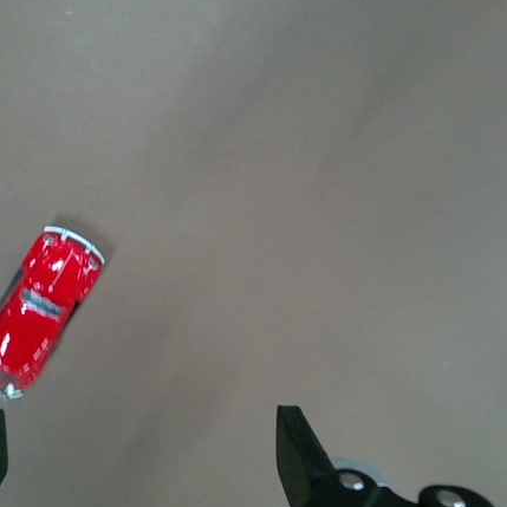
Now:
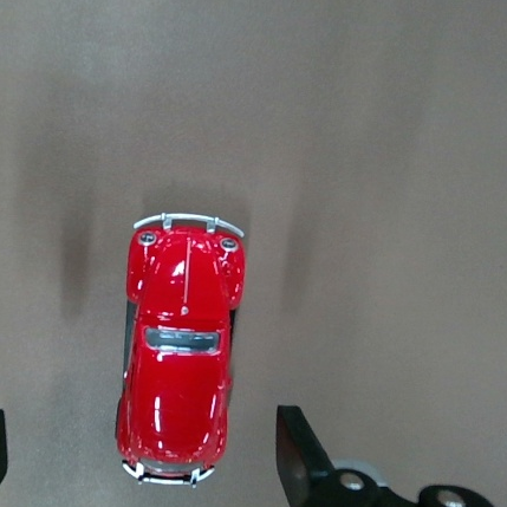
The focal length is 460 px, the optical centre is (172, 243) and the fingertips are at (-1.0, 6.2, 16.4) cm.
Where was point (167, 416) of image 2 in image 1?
[10, 346]
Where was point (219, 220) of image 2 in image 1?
[93, 248]
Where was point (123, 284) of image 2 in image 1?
[21, 258]
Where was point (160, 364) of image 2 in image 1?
[21, 314]
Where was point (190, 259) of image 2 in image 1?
[67, 262]
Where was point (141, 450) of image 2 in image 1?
out of view
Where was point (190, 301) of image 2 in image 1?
[56, 286]
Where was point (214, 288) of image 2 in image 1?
[73, 285]
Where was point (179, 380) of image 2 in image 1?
[28, 327]
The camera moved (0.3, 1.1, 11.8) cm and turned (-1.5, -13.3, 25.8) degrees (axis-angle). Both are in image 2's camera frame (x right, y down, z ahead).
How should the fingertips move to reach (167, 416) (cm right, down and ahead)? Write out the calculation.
Same point in image 1: (10, 346)
Lens distortion: small
Without the rotation = (10, 346) rotated by (1.5, 13.3, -25.8) degrees = (175, 364)
Disparity in y = 364 - 416 = -52 px
Pixels from centre = 364 - 243 = 121 px
Depth = (focal length * move down - pixels from centre * move ahead) / disparity = (460 * 1.1 - 121 * 11.8) / (-52) = (506 - 1427.8) / (-52) = -921.8 / (-52) = 17.7 cm
Right of the camera = (x - centre x) * depth / focal length = (167 - 172) * 17.7 / 460 = -0.2 cm
Down from the camera = (y - centre y) * depth / focal length = (416 - 243) * 17.7 / 460 = 6.7 cm
From the fingertips = (right, down, depth) - fingertips = (-0.2, 6.7, 17.7) - (-1.0, 6.2, 16.4) = (0.8, 0.5, 1.3) cm
Between the fingers? maybe
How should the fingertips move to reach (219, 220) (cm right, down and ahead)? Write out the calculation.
Same point in image 1: (93, 248)
Lens distortion: small
Without the rotation = (93, 248) rotated by (1.5, 13.3, -25.8) degrees = (204, 246)
Disparity in y = 246 - 220 = 26 px
Pixels from centre = 246 - 243 = 3 px
Depth = (focal length * move down - pixels from centre * move ahead) / disparity = (460 * 1.1 - 3 * 11.8) / 26 = (506 - 35.4) / 26 = 470.6 / 26 = 18.1 cm
Right of the camera = (x - centre x) * depth / focal length = (219 - 172) * 18.1 / 460 = 1.8 cm
Down from the camera = (y - centre y) * depth / focal length = (220 - 243) * 18.1 / 460 = -0.9 cm
From the fingertips = (right, down, depth) - fingertips = (1.8, -0.9, 18.1) - (-1.0, 6.2, 16.4) = (2.8, -7.1, 1.7) cm
Between the fingers? no
